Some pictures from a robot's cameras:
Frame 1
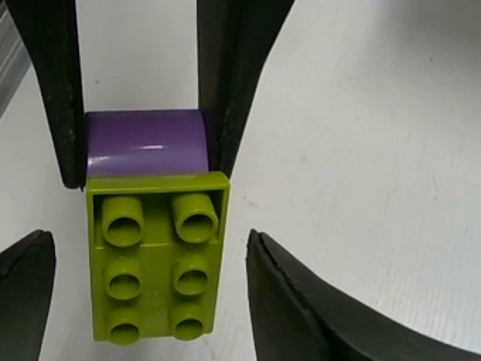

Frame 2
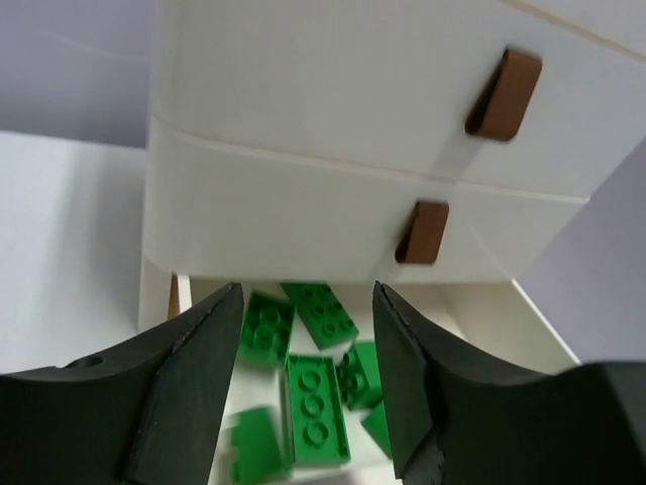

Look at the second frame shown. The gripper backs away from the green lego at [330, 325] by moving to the left.
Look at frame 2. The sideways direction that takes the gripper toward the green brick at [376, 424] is right.
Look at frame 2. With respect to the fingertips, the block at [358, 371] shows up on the right side of the frame.
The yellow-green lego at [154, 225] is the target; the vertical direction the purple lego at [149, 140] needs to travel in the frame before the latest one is down.
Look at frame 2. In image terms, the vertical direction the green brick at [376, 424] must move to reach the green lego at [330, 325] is up.
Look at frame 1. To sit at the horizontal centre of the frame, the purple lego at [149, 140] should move right.
